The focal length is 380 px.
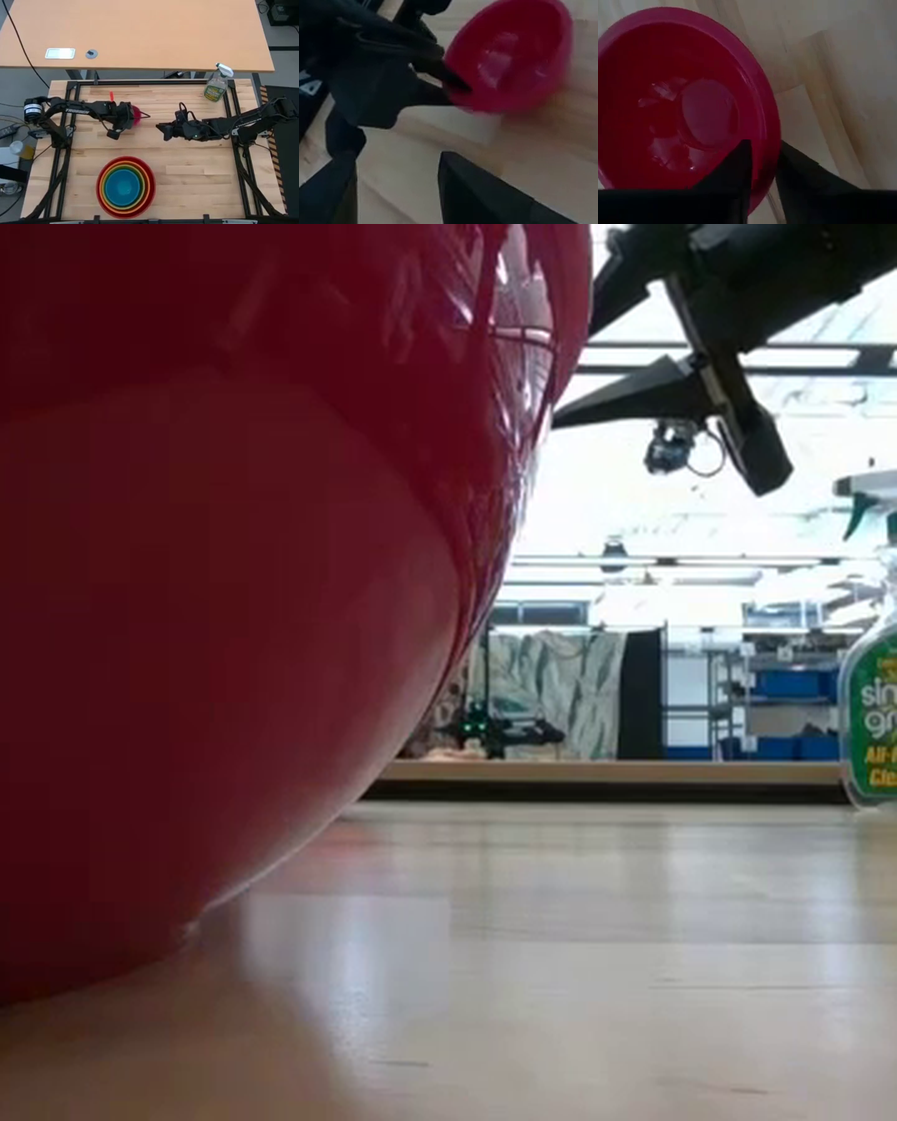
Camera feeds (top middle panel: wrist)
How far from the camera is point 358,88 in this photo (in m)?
0.243

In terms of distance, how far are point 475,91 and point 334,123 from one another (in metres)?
0.128

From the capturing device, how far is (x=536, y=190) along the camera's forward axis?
12.37 inches

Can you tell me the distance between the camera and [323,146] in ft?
1.680

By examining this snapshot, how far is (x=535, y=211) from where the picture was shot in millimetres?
74

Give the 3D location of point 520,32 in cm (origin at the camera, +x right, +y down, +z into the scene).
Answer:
(6.0, -7.0, 34.7)

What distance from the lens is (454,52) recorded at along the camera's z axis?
368 mm

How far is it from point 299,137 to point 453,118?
28.0cm

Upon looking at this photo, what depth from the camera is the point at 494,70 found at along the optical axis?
1.189 feet

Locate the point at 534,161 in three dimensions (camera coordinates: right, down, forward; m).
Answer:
(0.066, 0.039, 0.326)

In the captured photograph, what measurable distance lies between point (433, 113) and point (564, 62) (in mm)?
158

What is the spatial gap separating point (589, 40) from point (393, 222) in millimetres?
244

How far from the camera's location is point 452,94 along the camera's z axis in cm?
34.0

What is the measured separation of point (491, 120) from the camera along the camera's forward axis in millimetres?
368

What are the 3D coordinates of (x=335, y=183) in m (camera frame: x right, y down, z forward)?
(-0.024, 0.015, 0.078)

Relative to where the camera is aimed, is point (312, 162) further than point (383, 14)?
No

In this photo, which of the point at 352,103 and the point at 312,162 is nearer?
the point at 352,103

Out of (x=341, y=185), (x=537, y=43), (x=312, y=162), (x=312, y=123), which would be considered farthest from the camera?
(x=312, y=123)

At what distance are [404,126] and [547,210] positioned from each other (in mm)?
363

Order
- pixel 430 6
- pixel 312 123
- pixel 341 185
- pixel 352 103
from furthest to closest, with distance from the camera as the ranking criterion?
pixel 312 123
pixel 430 6
pixel 352 103
pixel 341 185

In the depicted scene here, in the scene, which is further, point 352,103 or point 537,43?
point 537,43

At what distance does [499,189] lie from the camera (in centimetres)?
8.3

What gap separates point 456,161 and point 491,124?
0.886 ft
